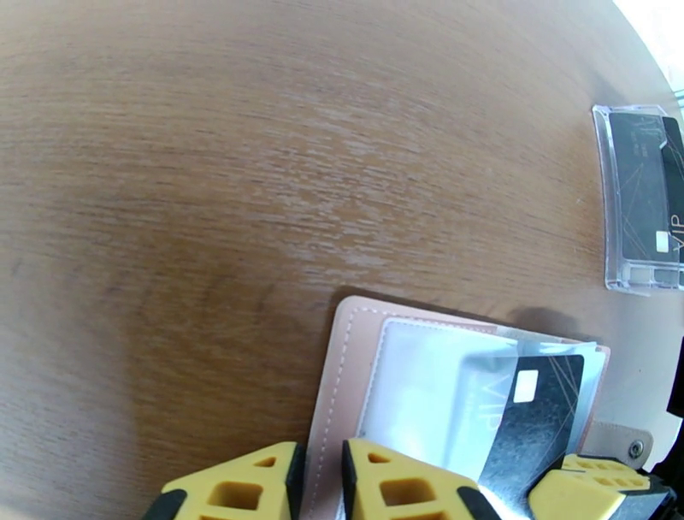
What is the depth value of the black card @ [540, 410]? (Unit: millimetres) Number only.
102
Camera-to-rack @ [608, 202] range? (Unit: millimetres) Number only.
137
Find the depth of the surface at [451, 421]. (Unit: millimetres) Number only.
98
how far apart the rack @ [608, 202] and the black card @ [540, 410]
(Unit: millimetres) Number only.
115
